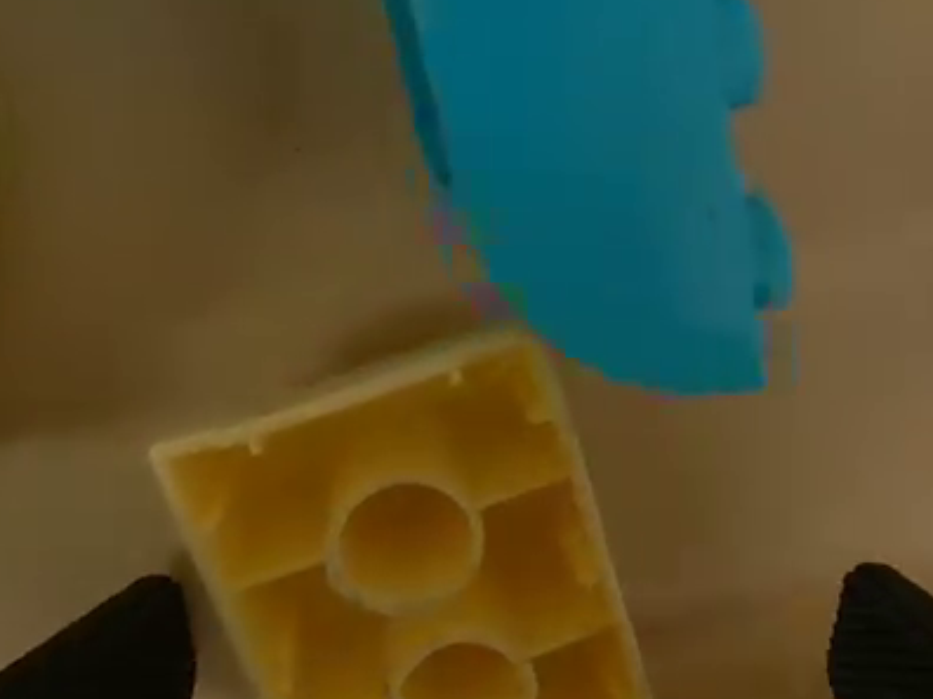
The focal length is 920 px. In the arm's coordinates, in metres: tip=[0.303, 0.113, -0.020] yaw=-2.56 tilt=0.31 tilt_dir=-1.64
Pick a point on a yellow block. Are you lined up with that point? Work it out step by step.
Yellow block: pixel (408, 575)
Spot straight below the gripper: (515, 624)
Offset right in the picture ≈ -0.011 m
Offset up in the picture ≈ 0.012 m
Picture right, in the arm's axes = (cos(yaw), sin(yaw)) = (cos(-2.56), sin(-2.56)) = (-0.836, -0.549)
Picture up, in the arm's axes = (-sin(yaw), cos(yaw)) = (0.549, -0.836)
Move = offset right * picture right + offset up * picture up = -0.011 * (-0.836, -0.549) + 0.012 * (0.549, -0.836) = (0.016, -0.004) m
Target = tip + move = (0.303, 0.113) + (0.016, -0.004) = (0.319, 0.109) m
Distance to move = sqrt(0.016^2 + (-0.004)^2) = 0.016 m
Lined up (within 0.02 m)? 0.016 < 0.02, so yes
